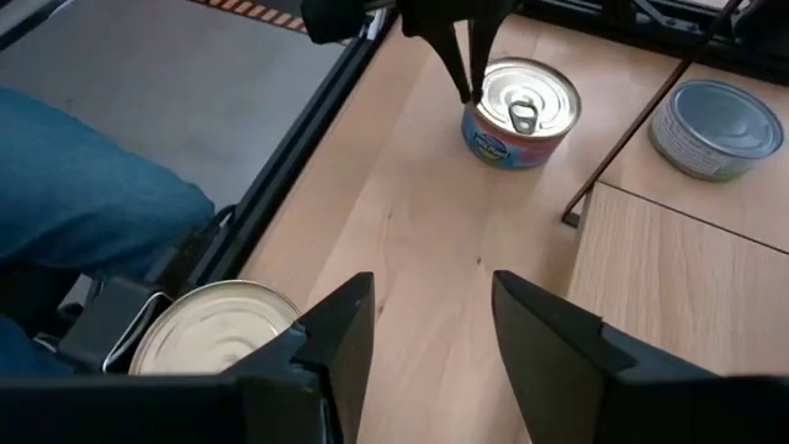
From the end effector fingertips to the large gold-rimmed tin lid at (220,322) it is 5 inches.
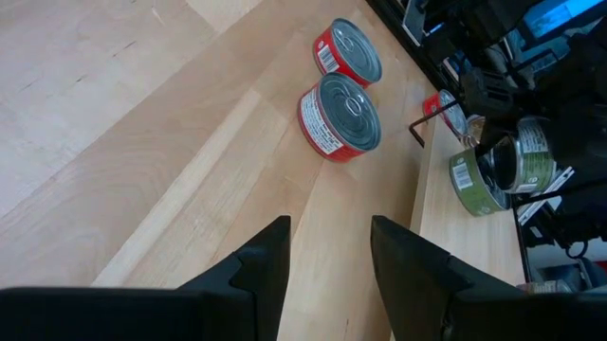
From the end effector fingertips to the green-labelled tin at (484,199) it is 12 inches.
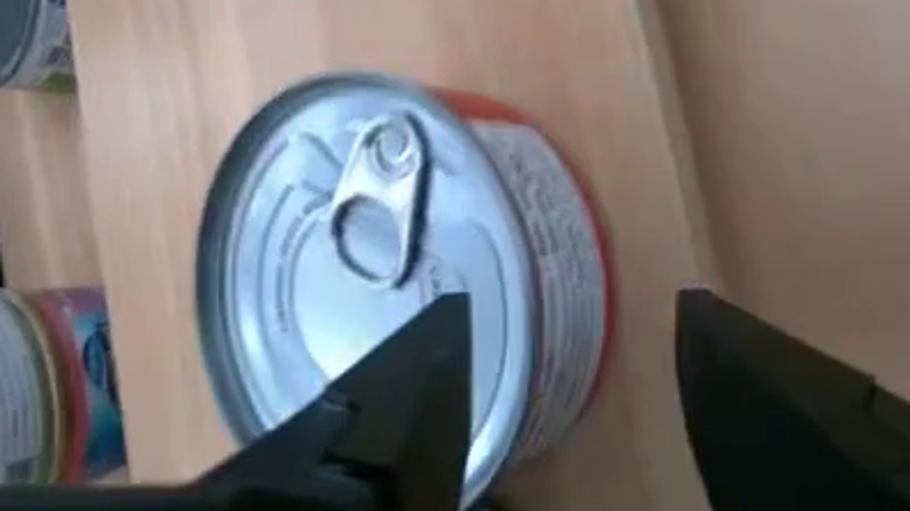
From the end effector fingertips to the lid at (358,219) it is 2 inches.
